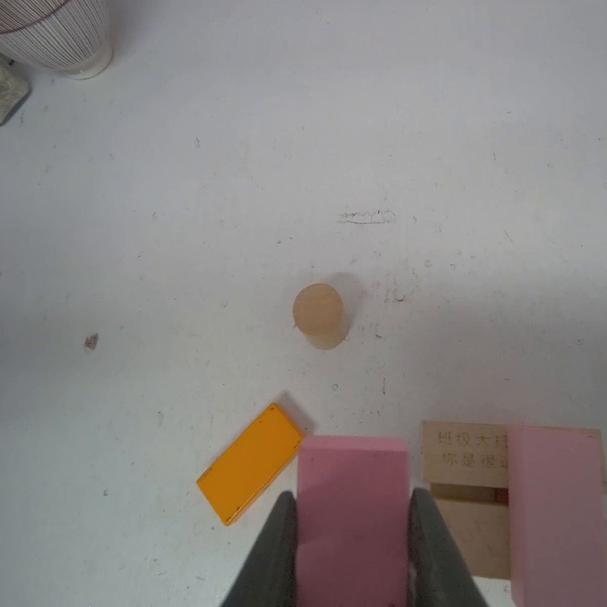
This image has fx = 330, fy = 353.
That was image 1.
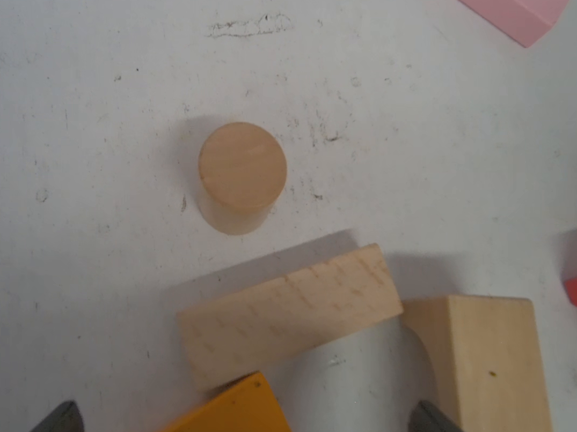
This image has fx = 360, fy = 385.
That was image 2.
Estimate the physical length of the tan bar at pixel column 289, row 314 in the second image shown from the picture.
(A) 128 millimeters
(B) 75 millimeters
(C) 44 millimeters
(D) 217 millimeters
B
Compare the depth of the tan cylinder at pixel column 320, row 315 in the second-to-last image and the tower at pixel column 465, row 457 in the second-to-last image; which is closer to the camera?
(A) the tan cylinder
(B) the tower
B
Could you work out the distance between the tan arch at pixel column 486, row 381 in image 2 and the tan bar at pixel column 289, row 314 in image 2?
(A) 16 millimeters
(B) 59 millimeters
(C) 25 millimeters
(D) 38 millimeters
B
